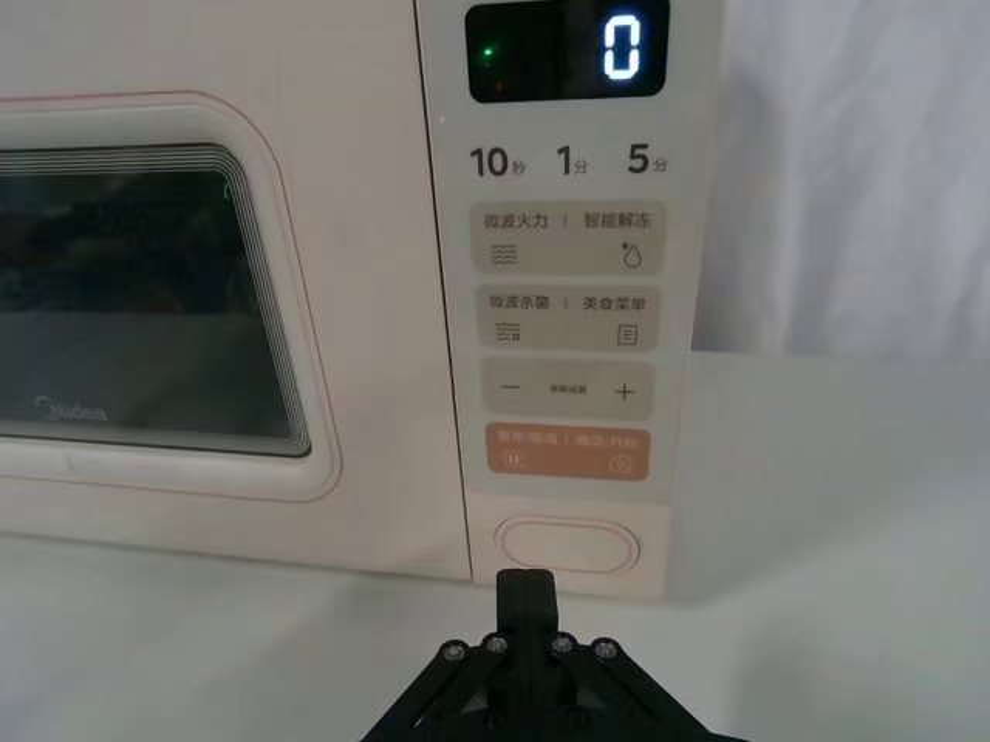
<question>What's the span of the button at 523,387 along its longest direction?</question>
<answer>At its longest, the button at 523,387 measures roughly 5.8 cm.</answer>
<question>From where this photo was taken, how far away is the microwave?</question>
<answer>The distance between the lens and the microwave is 20.3 cm.</answer>
